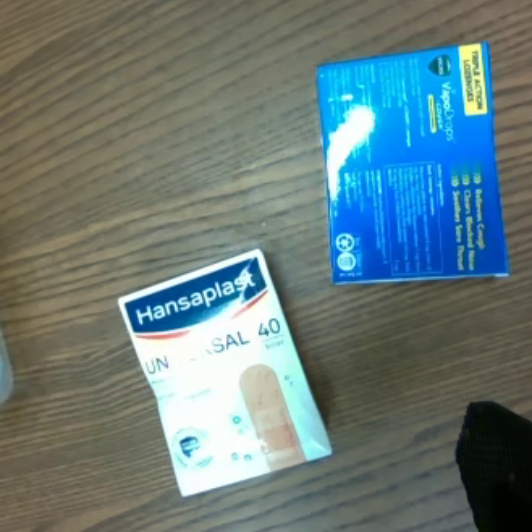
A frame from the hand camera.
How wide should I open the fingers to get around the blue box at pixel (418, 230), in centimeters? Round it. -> 8
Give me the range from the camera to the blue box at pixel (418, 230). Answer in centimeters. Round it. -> 25
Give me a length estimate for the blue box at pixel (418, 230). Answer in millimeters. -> 110
